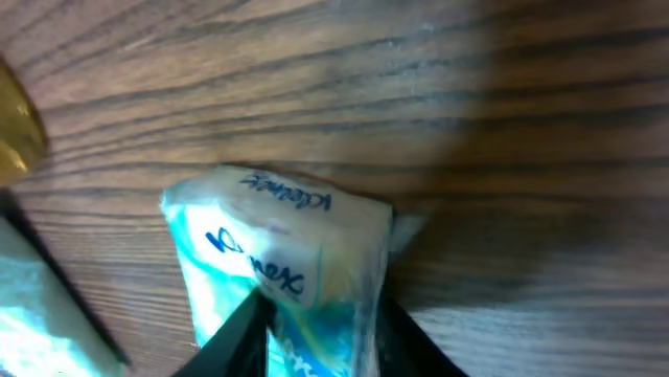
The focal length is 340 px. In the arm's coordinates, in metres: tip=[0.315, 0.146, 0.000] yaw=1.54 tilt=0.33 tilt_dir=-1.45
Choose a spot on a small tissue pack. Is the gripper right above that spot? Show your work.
Small tissue pack: at (282, 251)
Going straight down, the gripper lands at: (330, 311)
Gap right in the image ~ -0.010 m
Gap up in the image ~ 0.023 m
Image right, in the arm's axes = (cos(yaw), sin(yaw)) = (cos(1.54), sin(1.54)) = (0.031, 1.000)
Image up, in the arm's axes = (-sin(yaw), cos(yaw)) = (-1.000, 0.031)
Move = gap right * image right + gap up * image up = -0.010 * (0.031, 1.000) + 0.023 * (-1.000, 0.031) = (-0.023, -0.009) m
Goal = tip + move = (0.315, 0.146) + (-0.023, -0.009) = (0.292, 0.137) m
Length of the move = sqrt((-0.023)**2 + (-0.009)**2) = 0.025 m
Lined up (within 0.02 m)? 0.025 >= 0.02, so no
